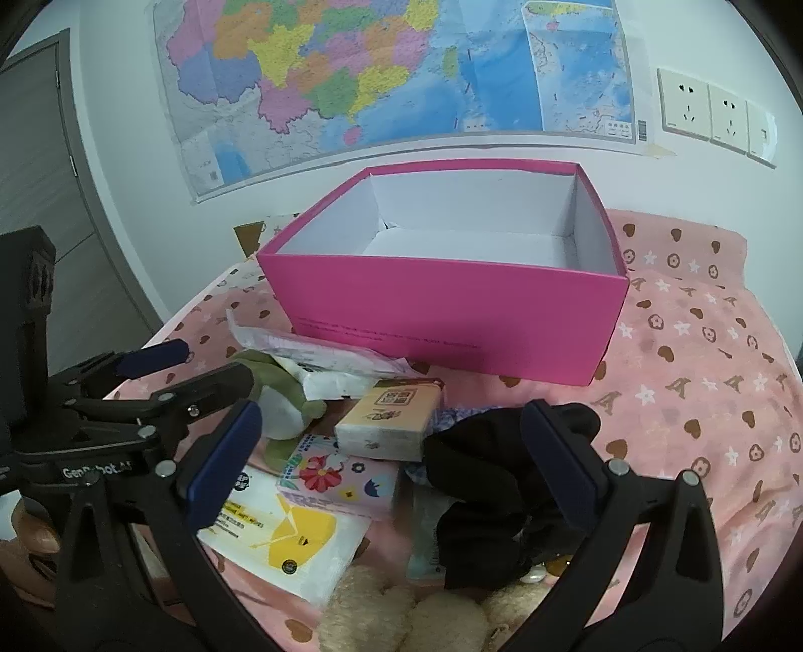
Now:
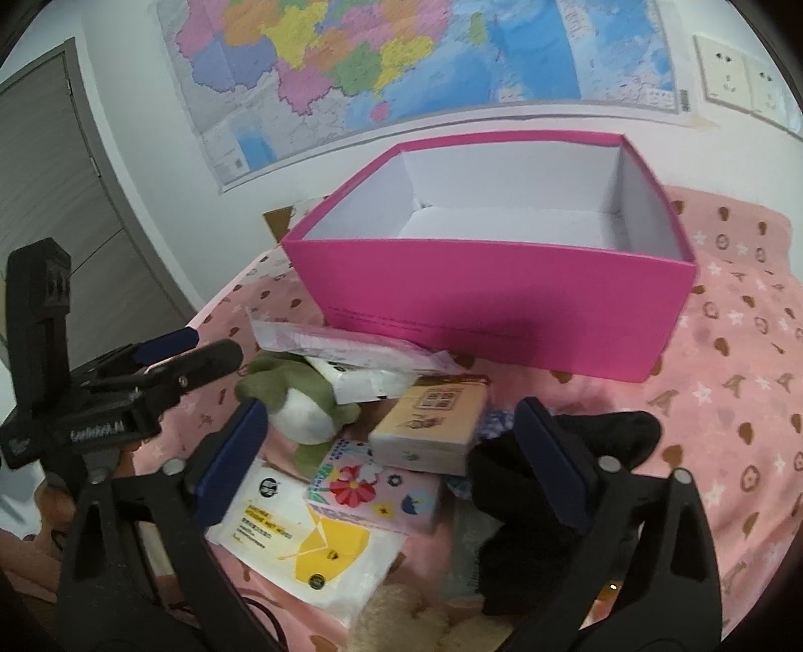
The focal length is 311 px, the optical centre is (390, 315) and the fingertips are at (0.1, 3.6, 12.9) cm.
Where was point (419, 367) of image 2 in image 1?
[379, 369]
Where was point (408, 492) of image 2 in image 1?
[370, 477]
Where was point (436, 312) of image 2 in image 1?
[396, 323]
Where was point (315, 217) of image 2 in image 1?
[288, 234]
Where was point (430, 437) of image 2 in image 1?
[389, 427]
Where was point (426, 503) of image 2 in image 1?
[387, 487]
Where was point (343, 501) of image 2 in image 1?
[312, 486]
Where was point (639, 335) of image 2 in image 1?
[578, 341]
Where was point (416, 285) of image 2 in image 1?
[378, 296]
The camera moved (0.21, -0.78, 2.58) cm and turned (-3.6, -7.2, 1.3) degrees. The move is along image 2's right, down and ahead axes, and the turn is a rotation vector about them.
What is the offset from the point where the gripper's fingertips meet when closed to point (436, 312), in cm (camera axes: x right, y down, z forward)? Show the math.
In image 1: (396, 323)
Lens distortion: small
Without the rotation = (396, 323) rotated by (3.6, 7.2, -1.3) degrees = (435, 303)
Shift in y = 303 − 312 = -9 px, too small to triangulate
Depth by eye ≈ 20.6 cm
Right of the camera = (x − centre x) × depth / focal length = (436 − 390) × 20.6 / 311 = 3.0 cm
Down from the camera = (y − centre y) × depth / focal length = (312 − 315) × 20.6 / 311 = -0.2 cm
From the fingertips = (right, down, depth) − fingertips = (3.0, -0.2, 20.6) − (0.1, 3.6, 12.9) = (2.9, -3.8, 7.7) cm
Between the fingers? no
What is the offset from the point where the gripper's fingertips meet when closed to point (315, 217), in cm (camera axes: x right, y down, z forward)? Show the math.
In image 1: (288, 234)
Lens distortion: too large to triangulate
Depth by eye ≈ 27.6 cm
Right of the camera ≈ -7.0 cm
Down from the camera ≈ -9.2 cm
From the fingertips = (right, down, depth) − fingertips = (-7.0, -9.2, 27.6) − (0.1, 3.6, 12.9) = (-7.1, -12.8, 14.7) cm
Between the fingers? no
